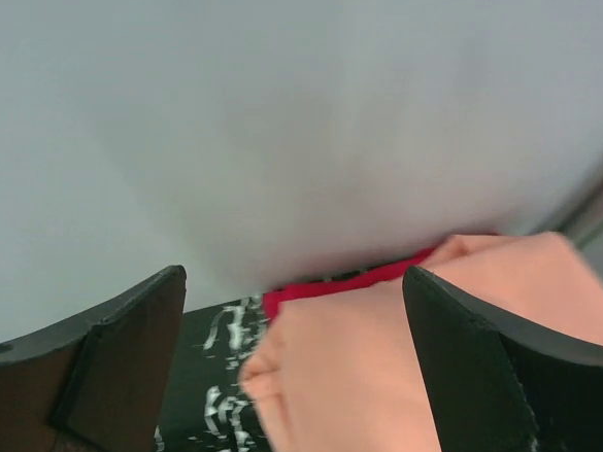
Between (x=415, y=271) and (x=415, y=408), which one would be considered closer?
(x=415, y=271)

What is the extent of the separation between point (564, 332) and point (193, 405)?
0.281 metres

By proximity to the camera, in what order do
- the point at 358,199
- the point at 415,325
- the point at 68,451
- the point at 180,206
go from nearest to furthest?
the point at 68,451 → the point at 415,325 → the point at 180,206 → the point at 358,199

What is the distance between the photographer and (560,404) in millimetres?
62

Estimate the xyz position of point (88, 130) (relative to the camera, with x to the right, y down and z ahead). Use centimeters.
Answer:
(-8.5, -3.8, 15.8)

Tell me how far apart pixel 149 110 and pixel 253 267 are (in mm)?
175

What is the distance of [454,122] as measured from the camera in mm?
208

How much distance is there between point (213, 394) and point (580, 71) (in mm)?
325

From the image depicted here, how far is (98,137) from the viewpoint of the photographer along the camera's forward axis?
6.40 inches

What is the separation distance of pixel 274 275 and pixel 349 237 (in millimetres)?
73

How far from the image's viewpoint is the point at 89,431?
81 mm

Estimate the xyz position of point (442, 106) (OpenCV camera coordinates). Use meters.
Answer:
(0.068, -0.058, 0.195)

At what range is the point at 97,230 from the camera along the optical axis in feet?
0.726

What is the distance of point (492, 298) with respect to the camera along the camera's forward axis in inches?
11.33

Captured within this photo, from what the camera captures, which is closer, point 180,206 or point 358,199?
point 180,206

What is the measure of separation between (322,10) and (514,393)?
0.411 ft

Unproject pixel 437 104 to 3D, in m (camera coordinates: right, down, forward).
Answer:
(0.065, -0.058, 0.193)

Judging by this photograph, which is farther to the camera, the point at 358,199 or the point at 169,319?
the point at 358,199

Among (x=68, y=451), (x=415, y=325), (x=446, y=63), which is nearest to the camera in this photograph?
(x=68, y=451)

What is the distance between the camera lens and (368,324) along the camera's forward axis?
293 mm

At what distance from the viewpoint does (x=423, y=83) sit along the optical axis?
17.8 cm

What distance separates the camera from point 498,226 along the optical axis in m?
0.347

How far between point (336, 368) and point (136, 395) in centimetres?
19.8
